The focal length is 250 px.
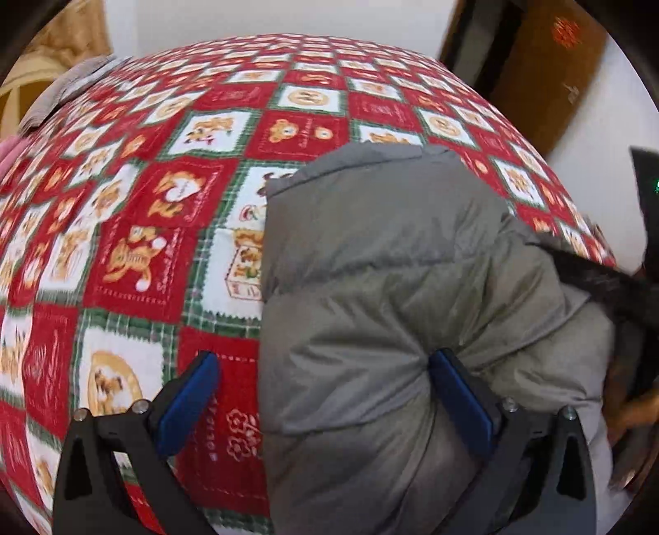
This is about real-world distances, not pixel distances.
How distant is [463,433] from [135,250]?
210 mm

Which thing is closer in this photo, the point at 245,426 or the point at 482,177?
the point at 245,426

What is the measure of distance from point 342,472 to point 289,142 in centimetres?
24.9

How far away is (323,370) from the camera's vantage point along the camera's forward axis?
3.62 inches

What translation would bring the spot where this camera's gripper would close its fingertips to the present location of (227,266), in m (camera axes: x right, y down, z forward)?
(-0.056, -0.043, 0.013)

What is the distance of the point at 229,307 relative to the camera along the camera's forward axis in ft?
0.436

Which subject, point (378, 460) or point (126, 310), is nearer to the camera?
point (378, 460)

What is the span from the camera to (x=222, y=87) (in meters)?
0.262

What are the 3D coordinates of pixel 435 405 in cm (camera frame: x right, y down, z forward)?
(5.3, 5.9, 9.9)

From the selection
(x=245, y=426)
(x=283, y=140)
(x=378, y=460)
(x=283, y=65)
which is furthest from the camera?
(x=283, y=65)

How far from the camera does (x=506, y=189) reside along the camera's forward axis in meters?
0.229

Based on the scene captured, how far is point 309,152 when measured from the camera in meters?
0.207

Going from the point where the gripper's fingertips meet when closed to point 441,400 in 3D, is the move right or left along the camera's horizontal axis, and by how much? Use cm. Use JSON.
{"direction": "right", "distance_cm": 5.4}

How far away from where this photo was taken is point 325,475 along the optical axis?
0.265ft

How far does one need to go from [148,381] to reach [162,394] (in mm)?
54

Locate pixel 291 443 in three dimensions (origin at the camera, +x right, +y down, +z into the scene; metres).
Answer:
(-0.013, 0.067, 0.088)

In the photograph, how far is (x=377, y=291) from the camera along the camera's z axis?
0.292 ft

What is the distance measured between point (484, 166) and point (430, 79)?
0.397 metres

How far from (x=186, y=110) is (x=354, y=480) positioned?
0.371 metres

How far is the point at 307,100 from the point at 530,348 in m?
0.331

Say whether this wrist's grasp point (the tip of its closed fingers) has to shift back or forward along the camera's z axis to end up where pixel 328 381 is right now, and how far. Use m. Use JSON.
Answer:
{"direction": "back", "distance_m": 0.039}

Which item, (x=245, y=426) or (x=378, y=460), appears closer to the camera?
(x=378, y=460)

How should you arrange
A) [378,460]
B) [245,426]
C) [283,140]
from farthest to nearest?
[283,140] → [245,426] → [378,460]

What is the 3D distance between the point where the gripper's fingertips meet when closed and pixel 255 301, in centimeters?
4.4

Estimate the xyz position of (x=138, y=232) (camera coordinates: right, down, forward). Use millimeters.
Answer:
(-134, -35, 146)

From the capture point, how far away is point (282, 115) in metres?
0.233

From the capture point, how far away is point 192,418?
0.254 ft
